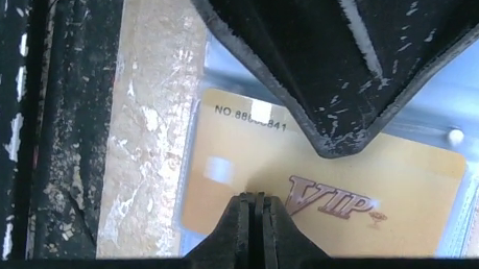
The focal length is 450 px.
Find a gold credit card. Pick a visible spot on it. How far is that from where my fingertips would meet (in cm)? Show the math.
Where the fingertips would meet: at (258, 185), depth: about 14.8 cm
Gold credit card: at (370, 198), depth: about 14.9 cm
Forward = object depth - fingertip depth = 14.9 - 14.8 = 0.1 cm
Right of the fingertips: about 3.7 cm
Down from the fingertips: about 0.5 cm
Distance = sqrt(forward^2 + right^2 + down^2) = sqrt(0.1^2 + 3.7^2 + 0.5^2) = 3.7 cm
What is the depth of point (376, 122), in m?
0.118
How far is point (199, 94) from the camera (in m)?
0.161
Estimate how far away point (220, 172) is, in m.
0.157
